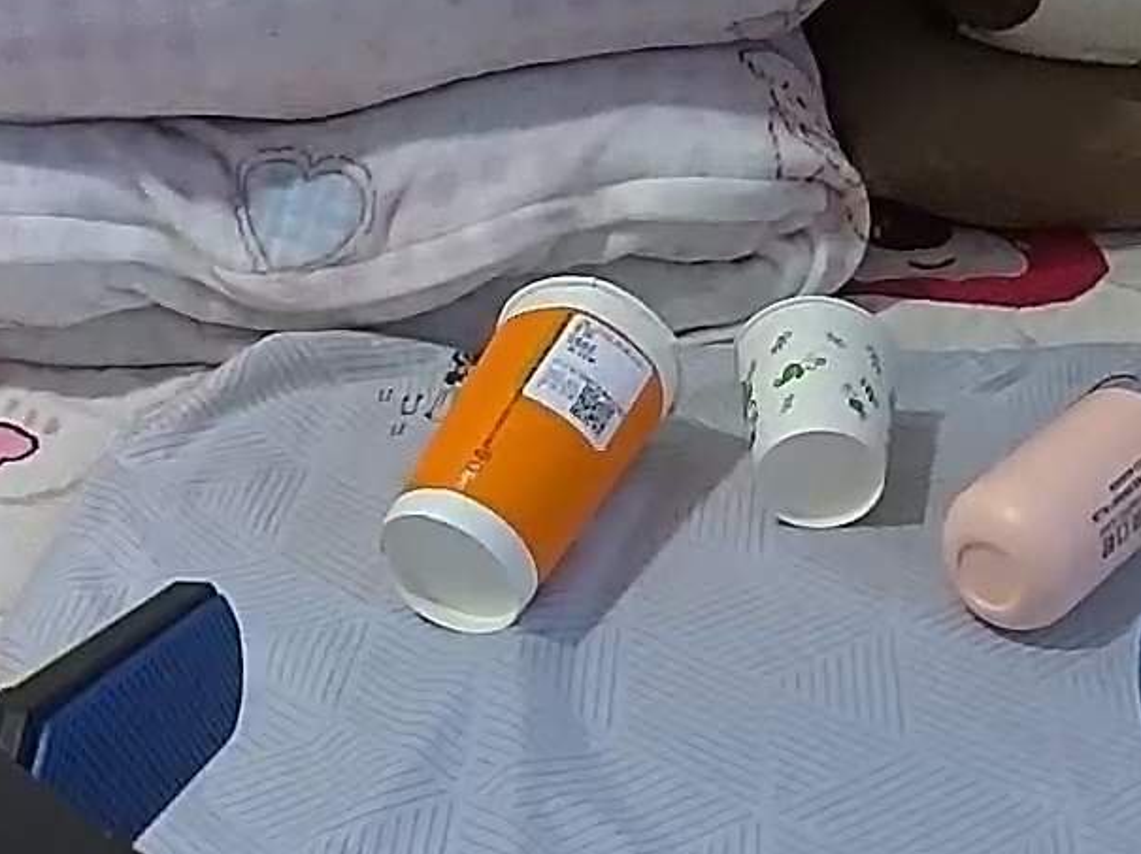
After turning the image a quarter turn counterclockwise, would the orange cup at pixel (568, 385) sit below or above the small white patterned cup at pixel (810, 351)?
below

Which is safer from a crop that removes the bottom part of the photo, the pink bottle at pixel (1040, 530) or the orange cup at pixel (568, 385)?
the orange cup

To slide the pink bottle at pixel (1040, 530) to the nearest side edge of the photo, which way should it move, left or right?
right

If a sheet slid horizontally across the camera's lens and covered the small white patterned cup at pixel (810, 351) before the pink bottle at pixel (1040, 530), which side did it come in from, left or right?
left

